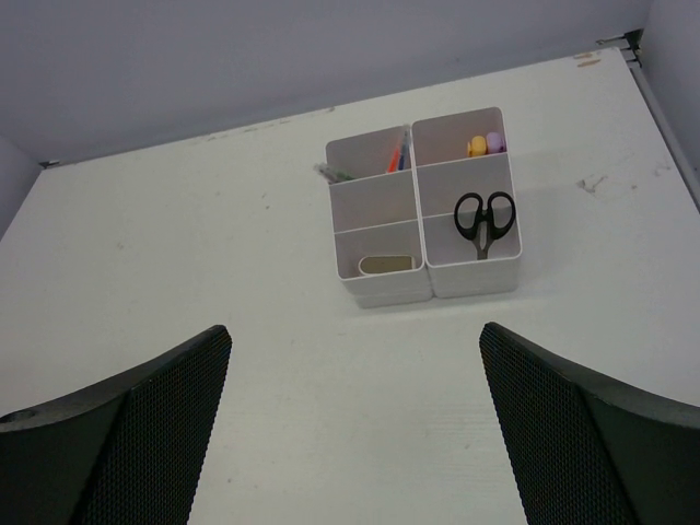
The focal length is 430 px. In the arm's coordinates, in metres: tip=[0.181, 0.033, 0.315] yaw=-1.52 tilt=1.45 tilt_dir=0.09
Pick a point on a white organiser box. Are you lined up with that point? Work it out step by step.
White organiser box: at (387, 213)
Going straight down, the gripper lands at: (454, 458)
Error right in the image ~ -0.043 m
Error up in the image ~ 0.263 m
Image right, in the arm's axes = (cos(yaw), sin(yaw)) = (cos(-1.52), sin(-1.52)) = (0.051, -0.999)
Image up, in the arm's axes = (-sin(yaw), cos(yaw)) = (0.999, 0.051)
Move = error right * image right + error up * image up = -0.043 * (0.051, -0.999) + 0.263 * (0.999, 0.051) = (0.261, 0.056) m
New position = tip + move = (0.181, 0.033) + (0.261, 0.056) = (0.442, 0.089) m
Length of the move = sqrt(0.261**2 + 0.056**2) = 0.267 m
Lined up (within 0.02 m)? 0.267 >= 0.02, so no
